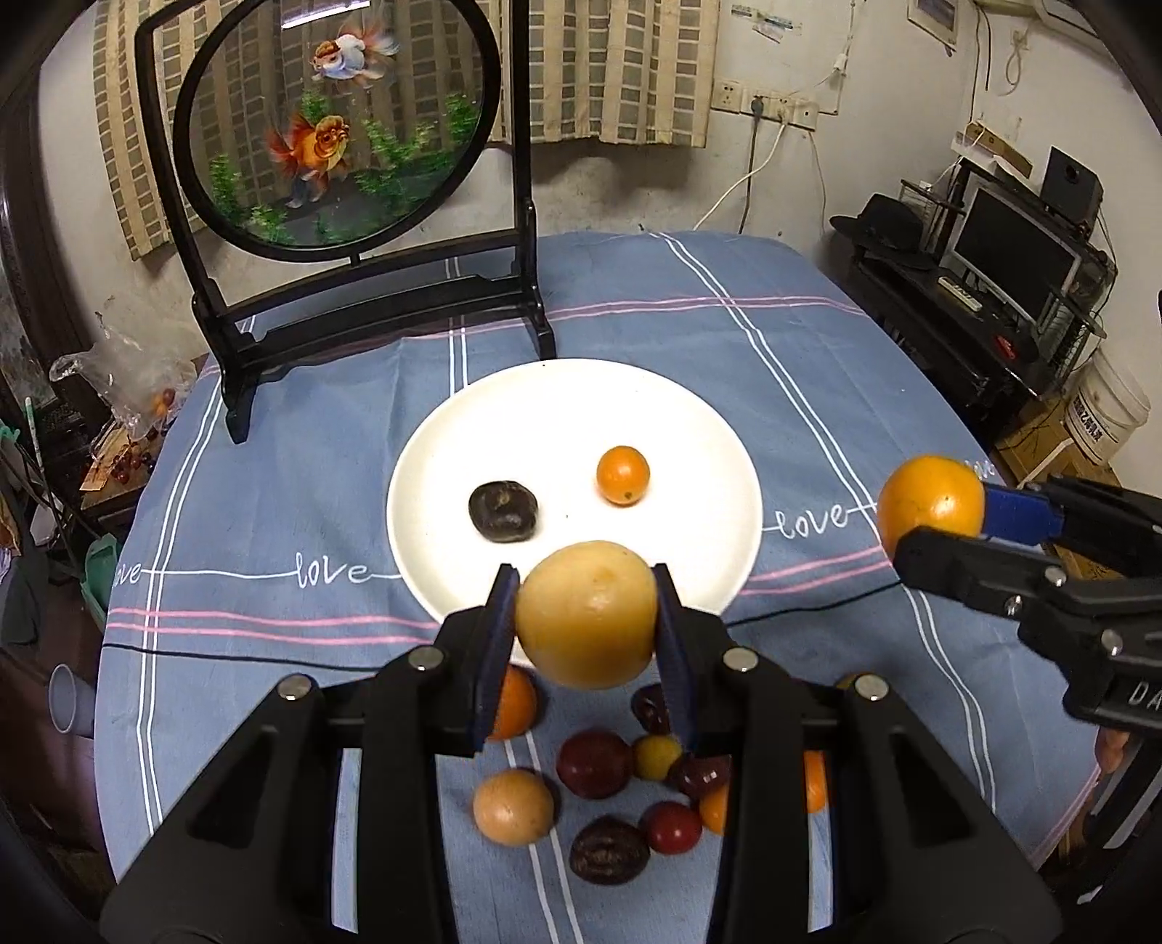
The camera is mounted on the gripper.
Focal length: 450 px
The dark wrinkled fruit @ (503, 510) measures 4.6 cm across.
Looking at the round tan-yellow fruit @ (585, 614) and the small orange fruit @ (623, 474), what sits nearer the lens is the round tan-yellow fruit.
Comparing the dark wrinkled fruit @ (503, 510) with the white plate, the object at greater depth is the white plate.
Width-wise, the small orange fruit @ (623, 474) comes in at 3.7 cm.
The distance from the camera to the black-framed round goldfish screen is 25.6 cm.
